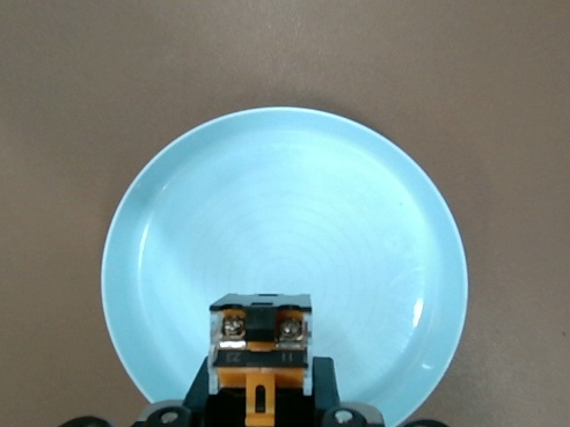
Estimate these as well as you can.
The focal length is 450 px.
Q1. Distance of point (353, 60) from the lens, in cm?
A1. approx. 22.9 cm

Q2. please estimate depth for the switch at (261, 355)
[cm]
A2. approx. 13.4 cm

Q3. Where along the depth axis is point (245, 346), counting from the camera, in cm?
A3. approx. 13.7 cm

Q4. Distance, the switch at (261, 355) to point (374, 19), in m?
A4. approx. 0.175 m

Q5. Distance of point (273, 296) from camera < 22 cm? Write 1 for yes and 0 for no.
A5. 1

